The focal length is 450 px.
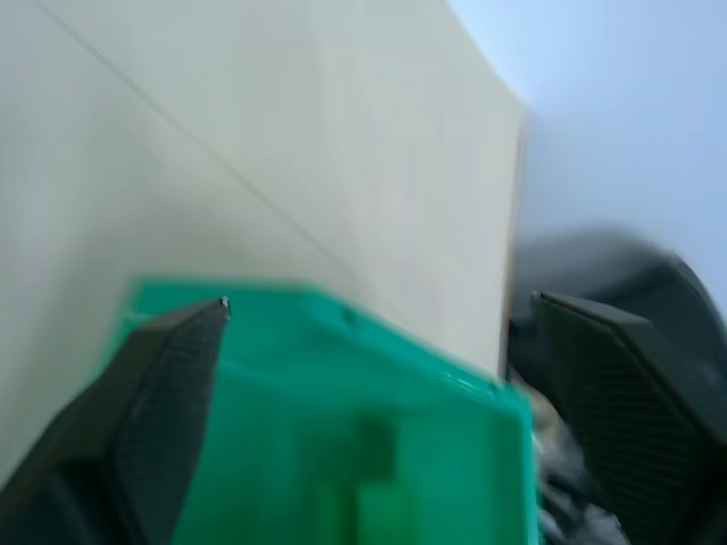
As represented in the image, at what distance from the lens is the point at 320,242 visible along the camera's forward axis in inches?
11.85

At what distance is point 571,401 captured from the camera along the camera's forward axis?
0.279 ft

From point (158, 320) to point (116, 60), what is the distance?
0.212 meters

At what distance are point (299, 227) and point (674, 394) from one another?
248 millimetres

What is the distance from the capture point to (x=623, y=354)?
69mm

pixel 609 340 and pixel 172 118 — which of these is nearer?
pixel 609 340

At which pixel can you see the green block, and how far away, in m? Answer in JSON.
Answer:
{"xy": [361, 501], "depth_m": 0.236}

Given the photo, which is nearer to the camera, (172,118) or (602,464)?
(602,464)

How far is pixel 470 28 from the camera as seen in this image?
1.846 ft

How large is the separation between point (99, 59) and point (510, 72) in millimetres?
531

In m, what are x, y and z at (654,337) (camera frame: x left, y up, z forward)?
(-0.047, -0.010, 0.071)

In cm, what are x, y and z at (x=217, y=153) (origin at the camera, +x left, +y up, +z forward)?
(8.1, 6.9, 25.9)

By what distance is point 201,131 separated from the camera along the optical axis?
0.837 ft

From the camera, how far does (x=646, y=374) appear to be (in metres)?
0.064

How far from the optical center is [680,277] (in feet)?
2.540

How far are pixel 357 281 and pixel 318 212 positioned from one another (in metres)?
0.054

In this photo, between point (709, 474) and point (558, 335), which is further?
point (558, 335)

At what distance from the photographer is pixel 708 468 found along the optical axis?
0.057m
